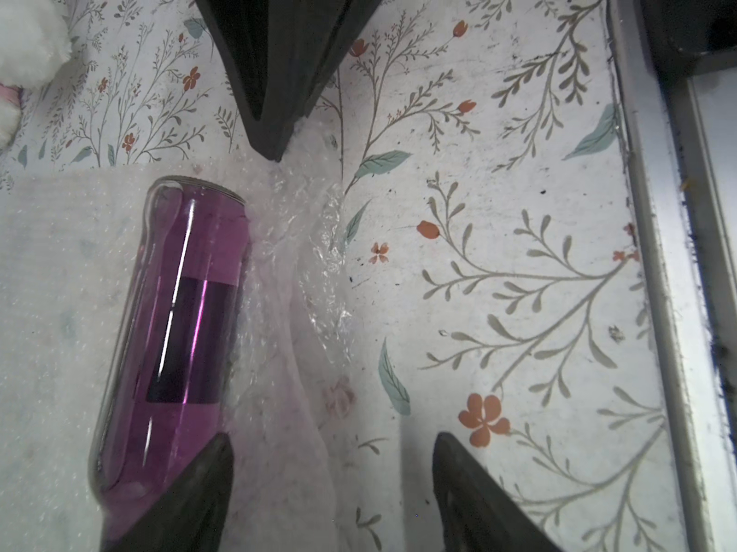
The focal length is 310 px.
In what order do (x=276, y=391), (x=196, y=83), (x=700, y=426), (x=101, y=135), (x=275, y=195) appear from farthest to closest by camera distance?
1. (x=101, y=135)
2. (x=196, y=83)
3. (x=275, y=195)
4. (x=276, y=391)
5. (x=700, y=426)

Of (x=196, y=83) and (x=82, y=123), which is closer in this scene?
(x=196, y=83)

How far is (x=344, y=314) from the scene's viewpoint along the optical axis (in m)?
0.156

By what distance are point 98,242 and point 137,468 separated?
18.2 cm

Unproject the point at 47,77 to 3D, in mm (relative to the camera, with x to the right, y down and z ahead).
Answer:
(-284, -165, 243)

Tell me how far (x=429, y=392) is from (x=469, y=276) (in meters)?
0.051

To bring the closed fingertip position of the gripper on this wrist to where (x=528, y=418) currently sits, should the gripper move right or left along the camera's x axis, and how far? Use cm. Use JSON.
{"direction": "right", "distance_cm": 7.0}

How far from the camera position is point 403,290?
0.488 ft

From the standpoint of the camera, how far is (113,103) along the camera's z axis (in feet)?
0.835

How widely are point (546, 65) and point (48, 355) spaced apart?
37.2cm

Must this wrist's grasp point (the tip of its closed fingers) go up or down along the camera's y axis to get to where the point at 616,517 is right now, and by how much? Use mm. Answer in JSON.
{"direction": "down", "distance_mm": 26}

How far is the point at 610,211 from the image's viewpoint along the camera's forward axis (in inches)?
5.18

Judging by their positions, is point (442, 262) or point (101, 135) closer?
point (442, 262)

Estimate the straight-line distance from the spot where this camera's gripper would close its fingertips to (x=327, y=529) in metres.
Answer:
0.072

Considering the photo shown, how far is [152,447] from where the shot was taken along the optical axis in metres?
0.130

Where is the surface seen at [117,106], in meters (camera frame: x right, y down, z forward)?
(-0.223, -0.142, 0.252)

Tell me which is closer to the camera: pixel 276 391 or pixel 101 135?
pixel 276 391

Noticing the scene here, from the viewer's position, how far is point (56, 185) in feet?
0.858

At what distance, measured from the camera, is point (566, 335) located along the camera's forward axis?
0.418 feet

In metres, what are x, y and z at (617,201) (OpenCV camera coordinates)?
(0.096, -0.027, 0.132)

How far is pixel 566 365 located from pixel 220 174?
0.690 feet

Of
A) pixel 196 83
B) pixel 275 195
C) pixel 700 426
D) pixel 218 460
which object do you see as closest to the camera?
pixel 218 460

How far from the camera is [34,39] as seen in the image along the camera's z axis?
0.218 meters

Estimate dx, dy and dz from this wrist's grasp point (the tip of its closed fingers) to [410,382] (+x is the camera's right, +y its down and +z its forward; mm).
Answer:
(28, -5, 46)

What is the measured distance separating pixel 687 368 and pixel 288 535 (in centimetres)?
16.9

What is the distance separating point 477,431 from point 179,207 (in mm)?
164

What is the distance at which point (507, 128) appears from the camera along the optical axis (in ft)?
0.486
